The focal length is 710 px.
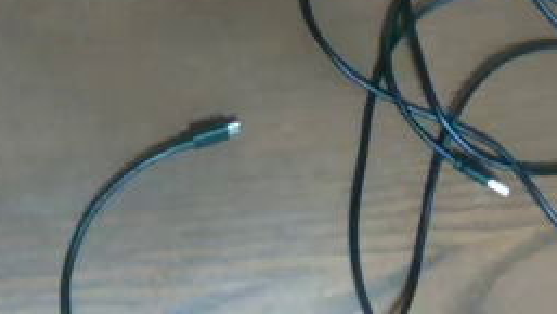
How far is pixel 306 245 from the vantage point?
399 millimetres

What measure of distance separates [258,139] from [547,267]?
0.191 m

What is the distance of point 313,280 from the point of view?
39.6cm

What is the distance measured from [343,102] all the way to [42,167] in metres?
0.167

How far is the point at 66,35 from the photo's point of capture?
398mm

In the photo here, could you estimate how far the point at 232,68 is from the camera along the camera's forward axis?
408 millimetres

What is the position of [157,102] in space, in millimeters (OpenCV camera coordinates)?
(-65, -30, 399)

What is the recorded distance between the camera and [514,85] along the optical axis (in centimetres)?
43.0

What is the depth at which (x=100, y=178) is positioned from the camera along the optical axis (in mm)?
390

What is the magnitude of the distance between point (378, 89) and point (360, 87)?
0.010 m

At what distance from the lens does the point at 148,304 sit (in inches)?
15.10

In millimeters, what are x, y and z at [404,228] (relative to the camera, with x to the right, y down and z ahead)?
(74, 41, 407)

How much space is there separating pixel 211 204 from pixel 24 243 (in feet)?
0.312

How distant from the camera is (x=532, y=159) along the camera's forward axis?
16.70 inches

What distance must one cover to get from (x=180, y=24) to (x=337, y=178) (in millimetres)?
124

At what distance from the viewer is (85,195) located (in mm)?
387

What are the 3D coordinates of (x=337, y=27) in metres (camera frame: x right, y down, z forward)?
(0.036, -0.078, 0.420)
